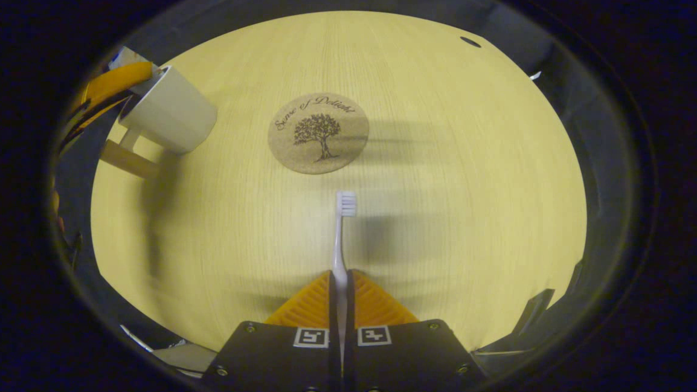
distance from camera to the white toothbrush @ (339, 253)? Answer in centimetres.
Approximately 14.5 centimetres.
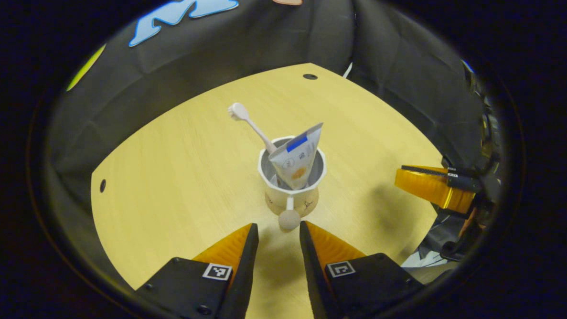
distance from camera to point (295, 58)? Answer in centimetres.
Approximately 49.4 centimetres.
